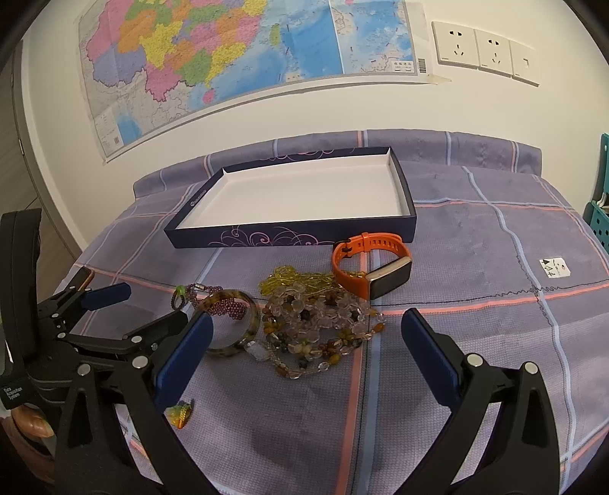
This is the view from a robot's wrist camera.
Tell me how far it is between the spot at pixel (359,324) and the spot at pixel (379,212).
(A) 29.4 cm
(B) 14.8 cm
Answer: (B)
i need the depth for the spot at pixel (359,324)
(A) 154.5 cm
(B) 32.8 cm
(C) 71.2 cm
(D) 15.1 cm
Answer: (D)
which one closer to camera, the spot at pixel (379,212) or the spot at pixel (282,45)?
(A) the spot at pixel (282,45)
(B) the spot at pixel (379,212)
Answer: (B)
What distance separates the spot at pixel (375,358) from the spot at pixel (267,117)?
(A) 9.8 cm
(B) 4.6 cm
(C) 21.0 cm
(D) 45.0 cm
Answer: (D)
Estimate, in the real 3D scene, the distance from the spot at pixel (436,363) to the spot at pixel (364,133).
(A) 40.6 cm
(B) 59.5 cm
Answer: (A)
